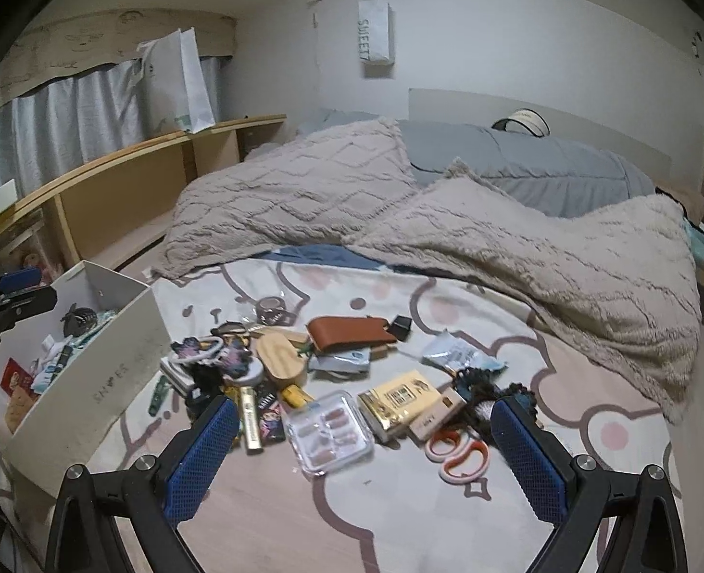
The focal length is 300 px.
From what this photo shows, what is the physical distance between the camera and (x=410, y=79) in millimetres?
930

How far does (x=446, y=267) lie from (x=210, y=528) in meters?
0.47

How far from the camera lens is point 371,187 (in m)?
0.69

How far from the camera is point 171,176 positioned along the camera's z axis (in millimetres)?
973

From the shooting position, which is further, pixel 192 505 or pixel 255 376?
pixel 255 376

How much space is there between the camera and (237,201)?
0.63m

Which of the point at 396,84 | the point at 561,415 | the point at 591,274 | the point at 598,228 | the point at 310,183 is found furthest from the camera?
the point at 396,84

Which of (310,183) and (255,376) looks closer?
(255,376)

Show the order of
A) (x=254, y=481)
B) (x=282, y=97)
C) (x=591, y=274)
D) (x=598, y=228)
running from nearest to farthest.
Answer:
1. (x=254, y=481)
2. (x=591, y=274)
3. (x=598, y=228)
4. (x=282, y=97)

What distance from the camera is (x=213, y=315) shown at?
1.464 feet

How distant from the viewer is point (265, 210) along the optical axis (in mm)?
634

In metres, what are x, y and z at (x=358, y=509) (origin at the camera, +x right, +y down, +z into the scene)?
(0.003, 0.185, 0.199)

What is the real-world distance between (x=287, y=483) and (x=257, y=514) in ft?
0.14

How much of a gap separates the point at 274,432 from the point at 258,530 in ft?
0.34

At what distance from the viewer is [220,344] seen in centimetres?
34.9

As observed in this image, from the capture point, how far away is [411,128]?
78.6 centimetres

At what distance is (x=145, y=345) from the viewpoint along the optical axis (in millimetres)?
320

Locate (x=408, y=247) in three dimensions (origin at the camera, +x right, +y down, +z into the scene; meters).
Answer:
(0.099, -0.069, 0.514)

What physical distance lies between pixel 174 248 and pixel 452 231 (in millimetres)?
559

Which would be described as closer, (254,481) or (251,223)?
(254,481)

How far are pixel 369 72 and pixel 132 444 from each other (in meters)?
1.30

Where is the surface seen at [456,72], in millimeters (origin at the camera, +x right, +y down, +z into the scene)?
(368, -809, 852)

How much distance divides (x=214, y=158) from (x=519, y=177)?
1.06 m
